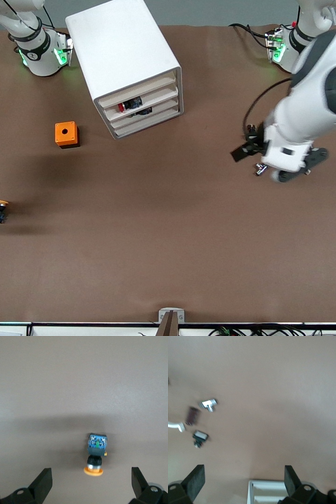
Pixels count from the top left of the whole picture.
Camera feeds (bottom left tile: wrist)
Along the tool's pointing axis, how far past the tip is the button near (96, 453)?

9.2 centimeters.

